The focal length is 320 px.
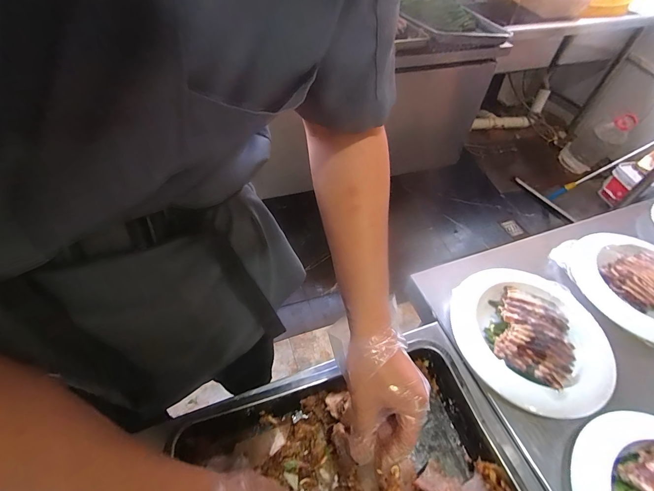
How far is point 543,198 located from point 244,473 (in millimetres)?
2489

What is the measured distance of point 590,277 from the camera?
0.61m

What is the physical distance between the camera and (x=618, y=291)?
23.26 inches

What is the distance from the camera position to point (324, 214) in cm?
38.2

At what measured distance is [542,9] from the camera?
2.02 metres

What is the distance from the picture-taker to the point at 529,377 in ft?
1.52

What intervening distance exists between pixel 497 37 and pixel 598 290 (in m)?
1.45

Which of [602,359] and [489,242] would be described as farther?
[489,242]

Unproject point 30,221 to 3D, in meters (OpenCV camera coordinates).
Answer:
(-0.170, -0.014, 0.184)

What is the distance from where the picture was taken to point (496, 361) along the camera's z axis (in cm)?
47.8

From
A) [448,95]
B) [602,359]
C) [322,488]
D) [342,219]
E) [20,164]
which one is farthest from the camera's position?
[448,95]

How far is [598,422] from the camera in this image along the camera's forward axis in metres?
0.45

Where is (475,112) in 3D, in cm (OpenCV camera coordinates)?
(81.9, -73.5, 177.4)

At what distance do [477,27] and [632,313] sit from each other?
1.63 m

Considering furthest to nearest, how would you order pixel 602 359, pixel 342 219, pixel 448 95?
pixel 448 95
pixel 602 359
pixel 342 219

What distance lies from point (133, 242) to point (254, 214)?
0.457 ft

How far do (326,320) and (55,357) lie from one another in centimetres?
117.4

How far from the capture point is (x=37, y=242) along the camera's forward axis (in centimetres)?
18.9

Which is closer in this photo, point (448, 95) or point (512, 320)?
point (512, 320)

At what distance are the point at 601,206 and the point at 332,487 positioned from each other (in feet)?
8.71

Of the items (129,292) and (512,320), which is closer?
(129,292)

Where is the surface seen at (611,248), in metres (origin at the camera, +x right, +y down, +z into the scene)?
(0.579, 0.006, 0.653)

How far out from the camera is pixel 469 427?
1.396ft
